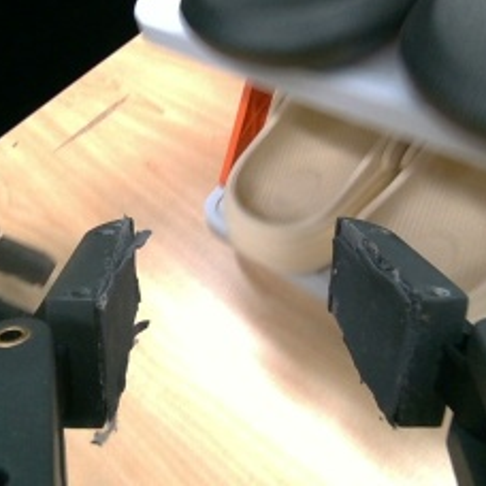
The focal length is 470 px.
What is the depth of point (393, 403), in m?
0.08
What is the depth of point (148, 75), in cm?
47.8
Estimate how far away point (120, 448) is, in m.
0.27
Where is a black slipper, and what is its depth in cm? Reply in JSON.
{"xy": [286, 20], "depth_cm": 16.5}
